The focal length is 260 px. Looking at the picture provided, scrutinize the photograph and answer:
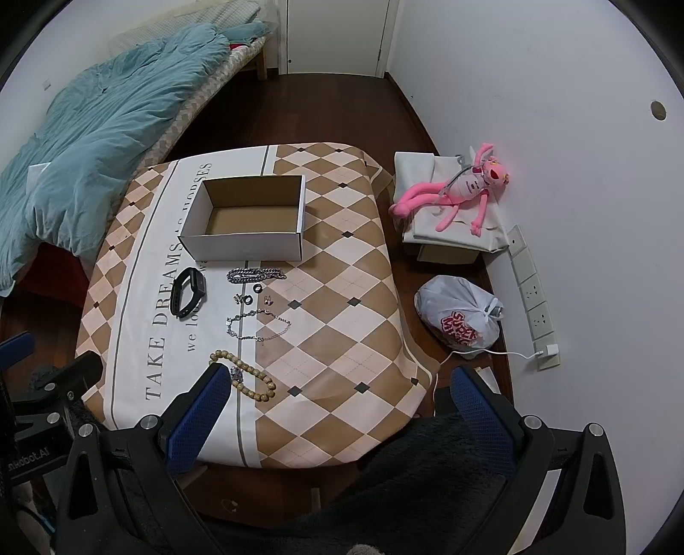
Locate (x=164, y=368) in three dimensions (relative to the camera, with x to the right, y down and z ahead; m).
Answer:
(-0.254, 0.114, 0.309)

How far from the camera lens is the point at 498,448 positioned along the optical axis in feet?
0.206

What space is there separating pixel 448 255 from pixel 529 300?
1.033 feet

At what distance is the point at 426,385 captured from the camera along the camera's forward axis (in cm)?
35.7

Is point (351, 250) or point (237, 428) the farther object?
point (351, 250)

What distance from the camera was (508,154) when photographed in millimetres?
649

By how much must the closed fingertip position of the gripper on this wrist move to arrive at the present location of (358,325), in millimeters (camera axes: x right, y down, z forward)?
(25, 11, 227)

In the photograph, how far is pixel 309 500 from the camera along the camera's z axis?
577 millimetres

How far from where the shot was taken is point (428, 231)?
762 mm

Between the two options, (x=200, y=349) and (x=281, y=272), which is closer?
(x=200, y=349)

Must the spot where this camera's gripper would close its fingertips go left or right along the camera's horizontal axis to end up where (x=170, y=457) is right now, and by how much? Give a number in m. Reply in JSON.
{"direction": "left", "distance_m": 0.053}

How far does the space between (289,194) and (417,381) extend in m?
0.358

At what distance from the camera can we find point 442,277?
821 millimetres

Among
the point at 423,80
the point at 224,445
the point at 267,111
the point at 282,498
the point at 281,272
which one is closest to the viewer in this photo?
the point at 224,445

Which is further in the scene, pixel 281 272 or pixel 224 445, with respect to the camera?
pixel 281 272

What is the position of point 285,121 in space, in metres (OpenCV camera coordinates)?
(-0.326, -1.011, 1.325)

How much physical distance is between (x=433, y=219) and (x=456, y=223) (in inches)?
3.39

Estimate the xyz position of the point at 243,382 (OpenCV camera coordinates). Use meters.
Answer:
(-0.127, 0.121, 0.317)

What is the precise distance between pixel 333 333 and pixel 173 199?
42.4 cm

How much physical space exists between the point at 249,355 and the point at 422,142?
5.007 ft

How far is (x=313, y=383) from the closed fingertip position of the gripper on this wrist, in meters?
0.209

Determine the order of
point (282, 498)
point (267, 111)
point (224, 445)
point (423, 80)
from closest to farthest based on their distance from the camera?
1. point (224, 445)
2. point (282, 498)
3. point (423, 80)
4. point (267, 111)

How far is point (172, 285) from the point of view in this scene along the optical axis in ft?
1.196

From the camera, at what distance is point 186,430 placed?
0.223ft

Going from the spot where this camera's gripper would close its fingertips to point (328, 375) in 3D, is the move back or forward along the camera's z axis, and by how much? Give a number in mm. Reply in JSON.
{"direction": "forward", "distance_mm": 194}

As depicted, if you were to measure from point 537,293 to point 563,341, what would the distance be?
6.59 inches

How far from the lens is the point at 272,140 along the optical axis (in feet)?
4.027
